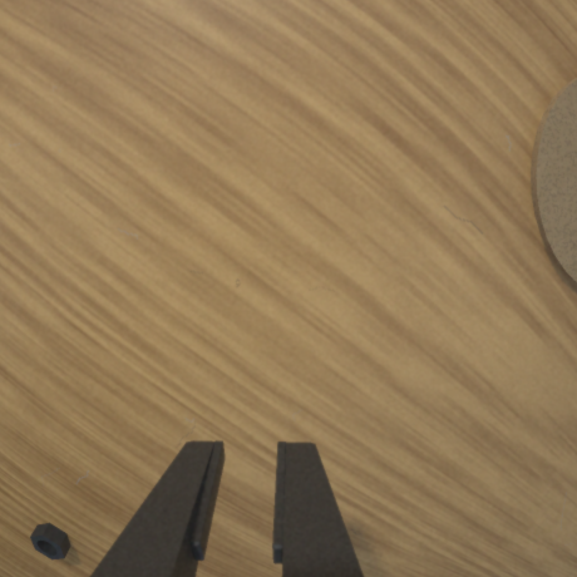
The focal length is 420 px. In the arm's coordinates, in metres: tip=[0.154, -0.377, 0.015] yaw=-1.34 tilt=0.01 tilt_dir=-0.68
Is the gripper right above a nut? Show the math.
Nut: pixel (53, 537)
Spot straight below the gripper: (264, 350)
Gap right in the image ≈ -0.117 m
Gap up in the image ≈ -0.107 m
Image right, in the arm's axes = (cos(yaw), sin(yaw)) = (cos(-1.34), sin(-1.34)) = (0.229, -0.973)
Image up, in the arm's axes = (-sin(yaw), cos(yaw)) = (0.973, 0.229)
Move = gap right × image right + gap up × image up = -0.117 × (0.229, -0.973) + (-0.107) × (0.973, 0.229) = (-0.131, 0.089) m
Target = tip + move = (0.154, -0.377) + (-0.131, 0.089) = (0.023, -0.288) m
Length of the move = √((-0.131)² + 0.089²) = 0.158 m
Lined up (within 0.02 m)? 0.158 ≥ 0.02, so no
